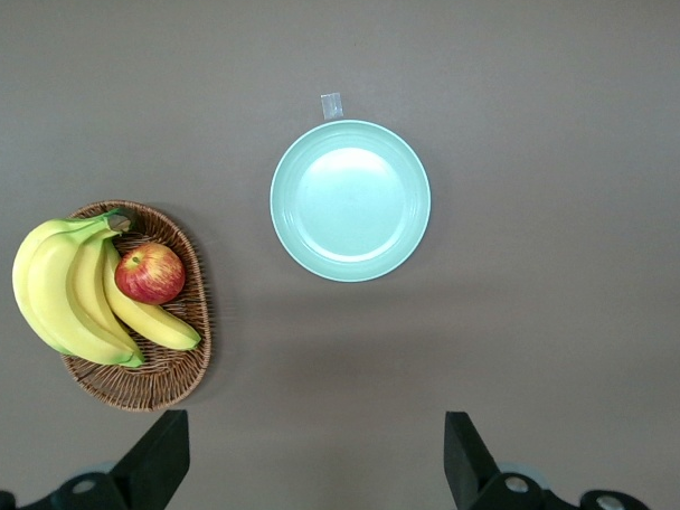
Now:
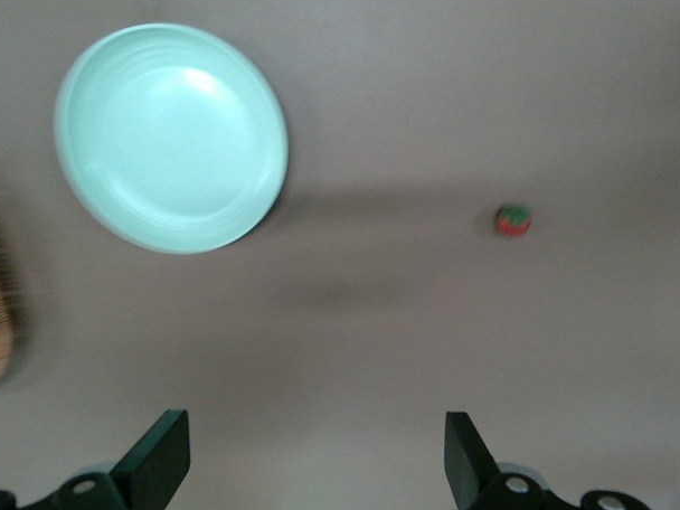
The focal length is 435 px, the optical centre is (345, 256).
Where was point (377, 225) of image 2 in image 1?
[493, 262]
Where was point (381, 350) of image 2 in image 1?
[495, 368]
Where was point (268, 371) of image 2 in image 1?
[400, 385]
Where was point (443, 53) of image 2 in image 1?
[542, 135]
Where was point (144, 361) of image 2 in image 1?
[300, 374]
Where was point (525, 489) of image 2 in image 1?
on the gripper
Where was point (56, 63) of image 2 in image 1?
[268, 146]
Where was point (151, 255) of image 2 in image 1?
[317, 285]
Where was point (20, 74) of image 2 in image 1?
[243, 154]
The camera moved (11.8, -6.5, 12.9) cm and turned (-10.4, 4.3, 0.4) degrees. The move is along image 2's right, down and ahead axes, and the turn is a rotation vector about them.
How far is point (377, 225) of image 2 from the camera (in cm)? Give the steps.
Match in image 1: (493, 262)
Lens distortion: small
With the camera's turn undone = (493, 262) rotated by (10.4, -4.3, -0.4) degrees = (459, 182)
Parallax in x = 459 − 377 = 82 px
Pixels from centre = 459 − 345 = 114 px
Depth = (focal length × move right − pixels from centre × move ahead) / parallax = (435 × 11.8 − 114 × 12.9) / 82 = (5133 − 1470.6) / 82 = 3662.4 / 82 = 44.7 cm
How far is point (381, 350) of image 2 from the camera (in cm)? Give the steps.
Match in image 1: (495, 368)
Lens distortion: small
With the camera's turn undone = (495, 368) rotated by (10.4, -4.3, -0.4) degrees = (456, 284)
Parallax in x = 456 − 381 = 75 px
Pixels from centre = 456 − 345 = 111 px
Depth = (focal length × move right − pixels from centre × move ahead) / parallax = (435 × 11.8 − 111 × 12.9) / 75 = (5133 − 1431.9) / 75 = 3701.1 / 75 = 49.3 cm
